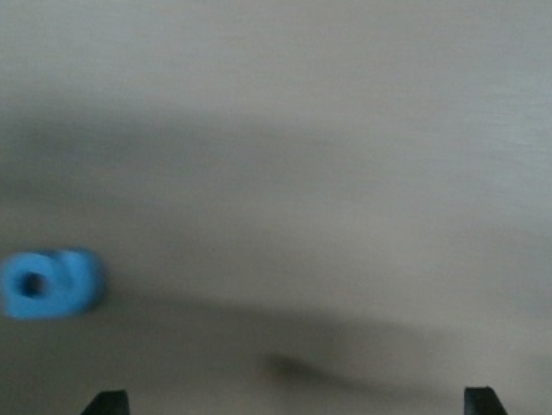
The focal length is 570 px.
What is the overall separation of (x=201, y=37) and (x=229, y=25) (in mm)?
11

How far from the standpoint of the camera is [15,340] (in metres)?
0.228

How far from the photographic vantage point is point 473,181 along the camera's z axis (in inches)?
7.58

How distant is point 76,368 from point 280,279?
86mm

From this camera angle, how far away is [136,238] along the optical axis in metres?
0.215

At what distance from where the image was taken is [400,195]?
19.7cm

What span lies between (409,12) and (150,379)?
164mm

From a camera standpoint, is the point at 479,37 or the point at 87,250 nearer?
the point at 479,37

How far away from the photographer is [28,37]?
213 millimetres

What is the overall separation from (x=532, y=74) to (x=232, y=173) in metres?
0.111

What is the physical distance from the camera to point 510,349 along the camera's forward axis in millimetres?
197

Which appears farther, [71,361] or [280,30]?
[71,361]

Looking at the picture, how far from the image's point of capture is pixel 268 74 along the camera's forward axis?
20.0 cm

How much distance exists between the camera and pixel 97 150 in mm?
213

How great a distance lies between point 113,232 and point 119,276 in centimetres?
1.7

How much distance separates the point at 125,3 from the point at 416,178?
0.396 feet

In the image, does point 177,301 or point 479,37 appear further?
point 177,301

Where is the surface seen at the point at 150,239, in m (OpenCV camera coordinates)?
(-0.045, 0.012, 0.214)

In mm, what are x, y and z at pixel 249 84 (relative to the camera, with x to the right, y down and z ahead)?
(-9, -44, 202)

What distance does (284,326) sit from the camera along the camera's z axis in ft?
0.689

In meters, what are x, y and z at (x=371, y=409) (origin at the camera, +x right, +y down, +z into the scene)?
(0.035, 0.075, 0.208)
